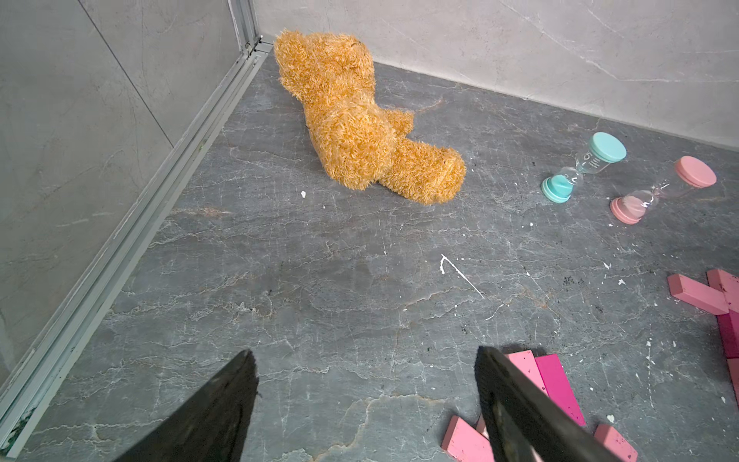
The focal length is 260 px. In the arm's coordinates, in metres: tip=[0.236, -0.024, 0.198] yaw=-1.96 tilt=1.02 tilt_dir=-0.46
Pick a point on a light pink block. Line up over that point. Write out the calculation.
Light pink block: at (624, 448)
Where the gripper would land: (345, 382)
Gap right in the picture ≈ 0.268 m
Gap up in the picture ≈ -0.051 m
Picture right, in the arm's axes = (cos(yaw), sin(yaw)) = (cos(-1.96), sin(-1.96)) = (-0.379, -0.925)
Picture up, in the arm's axes = (-sin(yaw), cos(yaw)) = (0.925, -0.379)
Move = gap right × picture right + gap up × picture up = 0.268 × (-0.379, -0.925) + (-0.051) × (0.925, -0.379) = (-0.149, -0.229) m
Target = tip + move = (0.236, -0.024) + (-0.149, -0.229) = (0.087, -0.253) m
Length of the move = √((-0.149)² + (-0.229)²) = 0.273 m
Lined up to begin with (within 0.02 m)? 0.273 ≥ 0.02, so no
